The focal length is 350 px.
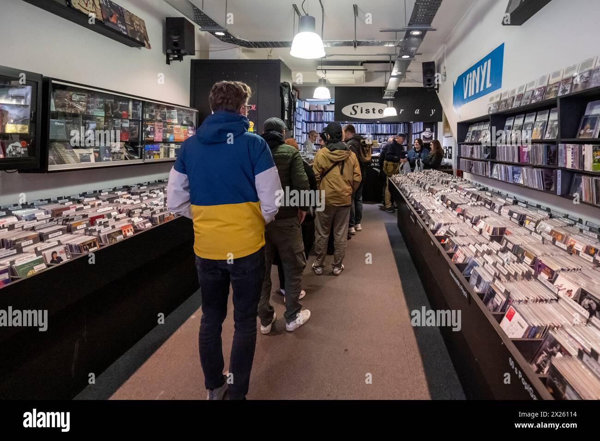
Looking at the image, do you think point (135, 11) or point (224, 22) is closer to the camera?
point (135, 11)

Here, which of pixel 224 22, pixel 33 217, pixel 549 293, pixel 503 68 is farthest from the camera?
pixel 224 22

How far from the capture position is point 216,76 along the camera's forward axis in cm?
587

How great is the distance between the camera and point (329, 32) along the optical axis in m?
7.00

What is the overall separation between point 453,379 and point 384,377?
437 millimetres

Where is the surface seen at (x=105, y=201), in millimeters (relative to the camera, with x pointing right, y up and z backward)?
(-1839, 177, -3355)

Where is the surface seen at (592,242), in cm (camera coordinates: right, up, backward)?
(175, -13, -212)

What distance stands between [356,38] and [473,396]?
6.56 metres

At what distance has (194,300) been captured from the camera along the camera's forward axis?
3.55m

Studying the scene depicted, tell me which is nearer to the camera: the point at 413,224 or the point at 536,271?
the point at 536,271

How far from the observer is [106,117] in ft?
11.6

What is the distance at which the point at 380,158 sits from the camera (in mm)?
8844

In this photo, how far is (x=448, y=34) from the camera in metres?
7.12

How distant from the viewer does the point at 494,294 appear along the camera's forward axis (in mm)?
1648

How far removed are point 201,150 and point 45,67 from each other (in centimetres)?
236

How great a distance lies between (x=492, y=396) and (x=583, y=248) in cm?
106

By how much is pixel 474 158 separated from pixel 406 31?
2.13 metres

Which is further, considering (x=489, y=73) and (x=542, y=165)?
(x=489, y=73)

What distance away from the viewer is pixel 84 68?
11.6 ft

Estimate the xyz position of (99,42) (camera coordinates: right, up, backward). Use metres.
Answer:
(-2.11, 1.87, -3.72)

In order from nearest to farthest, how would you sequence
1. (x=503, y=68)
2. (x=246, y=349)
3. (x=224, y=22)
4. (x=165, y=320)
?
(x=246, y=349) → (x=165, y=320) → (x=503, y=68) → (x=224, y=22)

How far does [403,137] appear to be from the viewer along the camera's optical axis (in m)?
8.87
